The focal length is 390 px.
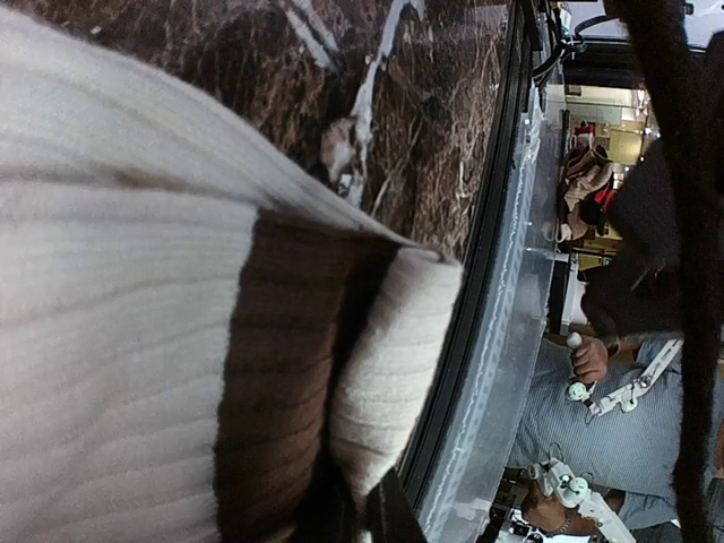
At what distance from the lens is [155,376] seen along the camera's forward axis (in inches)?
1.68

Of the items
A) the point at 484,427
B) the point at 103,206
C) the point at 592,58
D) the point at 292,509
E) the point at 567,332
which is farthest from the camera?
the point at 567,332

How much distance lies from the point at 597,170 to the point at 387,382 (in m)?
0.603

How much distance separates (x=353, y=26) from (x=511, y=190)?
18.1cm

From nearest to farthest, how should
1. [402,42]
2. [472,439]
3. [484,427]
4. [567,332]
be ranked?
[402,42] < [472,439] < [484,427] < [567,332]

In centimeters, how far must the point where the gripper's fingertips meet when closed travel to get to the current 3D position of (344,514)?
2.6

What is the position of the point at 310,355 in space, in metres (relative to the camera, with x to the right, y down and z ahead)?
(-0.007, 0.014, 0.065)

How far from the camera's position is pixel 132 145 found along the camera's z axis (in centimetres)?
3.7

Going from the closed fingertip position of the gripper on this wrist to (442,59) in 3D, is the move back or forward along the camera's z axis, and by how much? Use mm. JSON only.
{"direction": "forward", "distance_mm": 31}

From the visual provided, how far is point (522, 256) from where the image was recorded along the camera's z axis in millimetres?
273

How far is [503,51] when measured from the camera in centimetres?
19.7

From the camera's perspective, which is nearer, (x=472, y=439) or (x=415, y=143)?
(x=415, y=143)

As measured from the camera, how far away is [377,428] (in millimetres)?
72

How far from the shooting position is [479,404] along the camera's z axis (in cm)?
22.5

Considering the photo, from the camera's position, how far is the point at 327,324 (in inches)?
2.66

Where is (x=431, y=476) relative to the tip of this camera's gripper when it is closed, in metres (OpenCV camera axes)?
(0.039, 0.055, 0.091)

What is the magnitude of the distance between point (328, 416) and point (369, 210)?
4.9 cm

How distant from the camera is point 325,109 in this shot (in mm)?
74

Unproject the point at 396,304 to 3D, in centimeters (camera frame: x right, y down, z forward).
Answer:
(0.8, 0.6, 7.1)

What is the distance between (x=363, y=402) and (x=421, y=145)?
79mm

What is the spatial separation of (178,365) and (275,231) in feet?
0.078

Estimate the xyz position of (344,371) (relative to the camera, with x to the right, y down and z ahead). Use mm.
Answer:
(-2, 19, 72)

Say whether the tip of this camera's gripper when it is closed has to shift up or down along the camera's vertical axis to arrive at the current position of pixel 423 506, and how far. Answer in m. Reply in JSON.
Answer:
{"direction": "down", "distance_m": 0.073}

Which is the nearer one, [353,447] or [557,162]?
[353,447]

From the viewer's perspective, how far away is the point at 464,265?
16.5 centimetres
